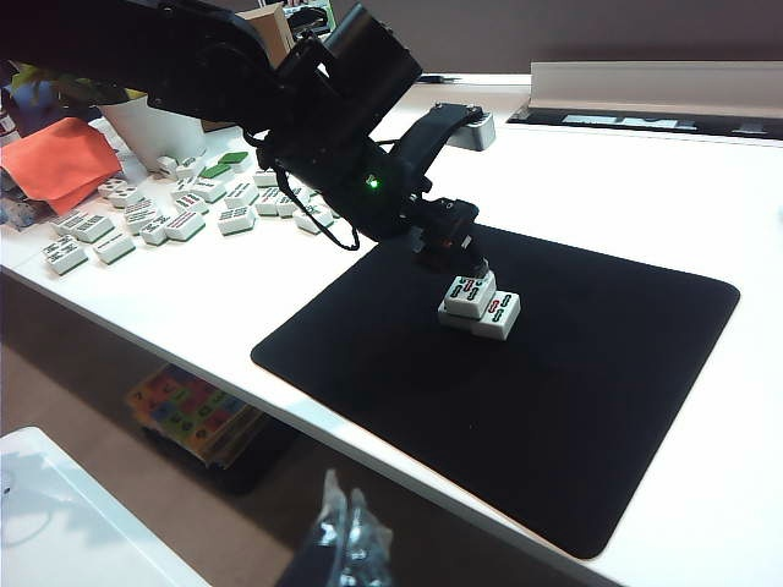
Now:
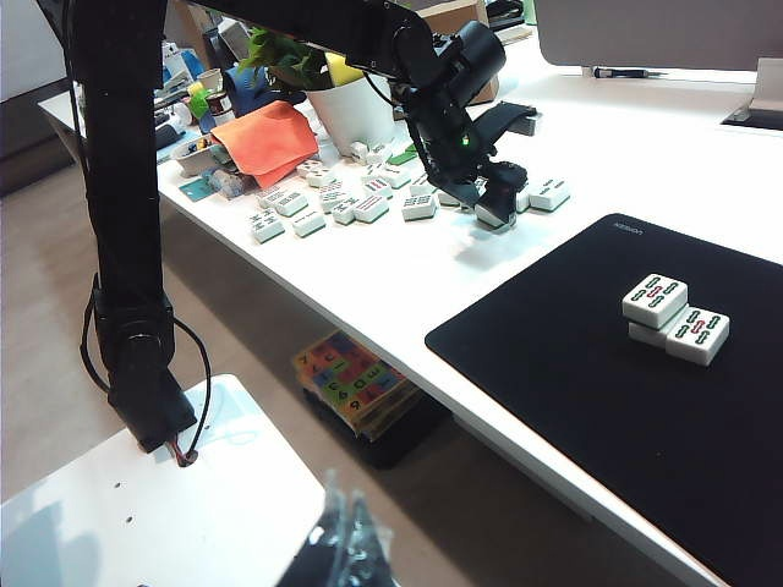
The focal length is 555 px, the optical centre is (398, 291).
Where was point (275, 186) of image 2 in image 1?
[74, 210]
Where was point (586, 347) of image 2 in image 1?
[405, 340]
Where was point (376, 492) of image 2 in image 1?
[235, 519]
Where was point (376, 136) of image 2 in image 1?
[185, 149]
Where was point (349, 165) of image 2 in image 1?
[158, 182]
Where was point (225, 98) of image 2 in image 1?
[6, 117]
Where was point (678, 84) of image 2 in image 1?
[467, 88]
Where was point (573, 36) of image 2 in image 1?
hidden
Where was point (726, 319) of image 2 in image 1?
[516, 297]
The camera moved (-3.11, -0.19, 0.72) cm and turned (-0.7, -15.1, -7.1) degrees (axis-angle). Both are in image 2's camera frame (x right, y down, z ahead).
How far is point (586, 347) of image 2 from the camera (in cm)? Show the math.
Match in image 1: (405, 340)
Lens distortion: small
Corrected for the turn = (405, 340) rotated by (0.7, 15.1, 7.1) degrees = (549, 345)
Disparity in x = 549 - 586 = -37 px
Pixels from centre = 549 - 398 = 151 px
Depth = (focal length × move right - pixels from centre × move ahead) / disparity = (555 × (-3.11) - 151 × 0.72) / (-37) = (-1726.05 - 108.72) / (-37) = -1834.77 / (-37) = 49.6 cm
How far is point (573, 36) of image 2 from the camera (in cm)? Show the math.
Match in image 1: hidden, so can't triangulate
Depth by eye ≈ 101.8 cm
